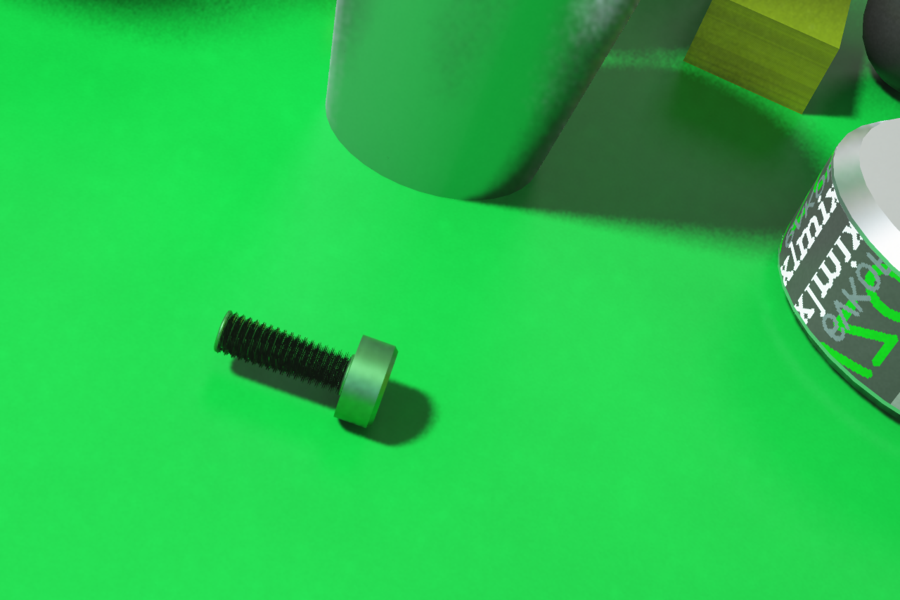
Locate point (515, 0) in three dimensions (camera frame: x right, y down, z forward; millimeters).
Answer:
(13, -57, 230)

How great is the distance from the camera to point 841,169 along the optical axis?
0.866ft

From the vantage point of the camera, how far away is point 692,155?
1.034 feet

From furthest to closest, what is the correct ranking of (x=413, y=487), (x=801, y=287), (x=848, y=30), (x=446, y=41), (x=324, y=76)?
(x=848, y=30), (x=324, y=76), (x=801, y=287), (x=446, y=41), (x=413, y=487)

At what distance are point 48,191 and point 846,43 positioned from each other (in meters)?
0.271

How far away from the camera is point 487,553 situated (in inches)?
7.89

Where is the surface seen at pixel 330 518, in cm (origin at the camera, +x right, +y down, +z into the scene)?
(-1.9, 3.5, 19.7)

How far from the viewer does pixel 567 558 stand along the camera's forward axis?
0.205 metres

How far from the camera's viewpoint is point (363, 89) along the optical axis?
0.259m

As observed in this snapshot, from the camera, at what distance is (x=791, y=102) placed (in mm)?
349

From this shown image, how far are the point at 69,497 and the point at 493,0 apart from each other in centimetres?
11.9

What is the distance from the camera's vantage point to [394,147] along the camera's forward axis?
0.861 ft

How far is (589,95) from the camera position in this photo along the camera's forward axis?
0.323 m

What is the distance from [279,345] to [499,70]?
76 mm

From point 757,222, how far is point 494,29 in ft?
0.326

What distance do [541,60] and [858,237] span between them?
76 mm

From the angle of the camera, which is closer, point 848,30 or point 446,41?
point 446,41

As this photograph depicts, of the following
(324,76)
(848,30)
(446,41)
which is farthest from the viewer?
(848,30)

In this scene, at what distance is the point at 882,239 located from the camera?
0.247m

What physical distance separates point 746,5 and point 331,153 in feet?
0.455

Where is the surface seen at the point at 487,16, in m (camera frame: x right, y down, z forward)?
(0.007, -0.055, 0.234)

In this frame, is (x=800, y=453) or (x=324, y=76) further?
(x=324, y=76)
